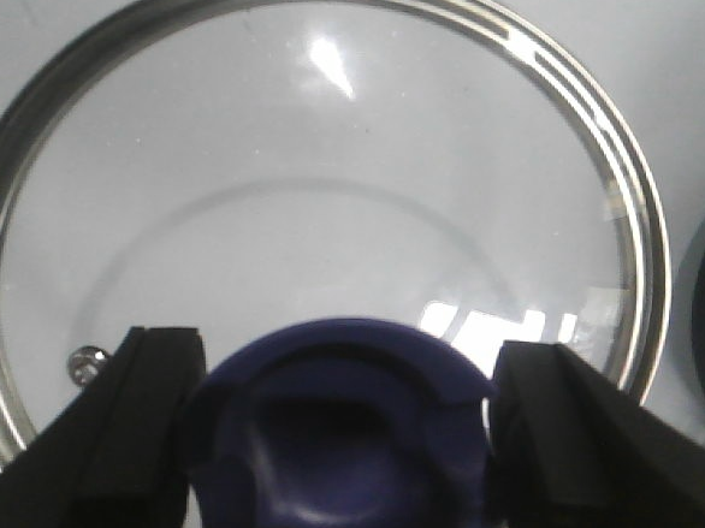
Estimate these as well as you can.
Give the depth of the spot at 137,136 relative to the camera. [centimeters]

20.1 centimeters.

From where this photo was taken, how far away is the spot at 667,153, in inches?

8.7 inches.

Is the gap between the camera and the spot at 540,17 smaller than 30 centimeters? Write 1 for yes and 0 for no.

1

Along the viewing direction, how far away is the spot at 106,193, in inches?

8.0 inches.

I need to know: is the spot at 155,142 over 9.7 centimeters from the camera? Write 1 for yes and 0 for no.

1

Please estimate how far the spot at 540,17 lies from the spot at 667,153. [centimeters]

6.9 centimeters.

